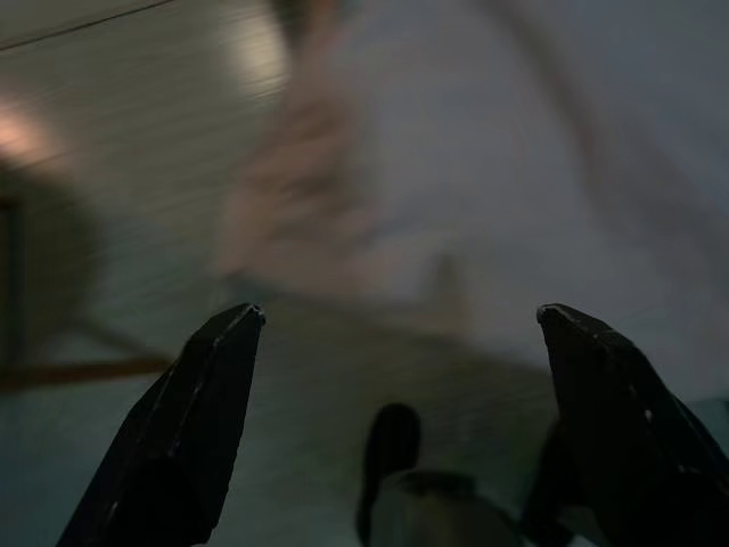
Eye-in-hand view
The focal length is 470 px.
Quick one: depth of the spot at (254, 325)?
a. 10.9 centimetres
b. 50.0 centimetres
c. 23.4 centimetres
a

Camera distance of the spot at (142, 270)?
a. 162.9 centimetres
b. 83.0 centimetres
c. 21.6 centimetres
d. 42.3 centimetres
b

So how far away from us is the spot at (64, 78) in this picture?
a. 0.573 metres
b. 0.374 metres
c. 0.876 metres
c

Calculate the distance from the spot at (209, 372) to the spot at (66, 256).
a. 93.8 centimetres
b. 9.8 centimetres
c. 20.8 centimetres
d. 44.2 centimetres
a

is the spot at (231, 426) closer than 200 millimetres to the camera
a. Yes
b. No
a

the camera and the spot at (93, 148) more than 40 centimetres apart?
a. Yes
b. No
a

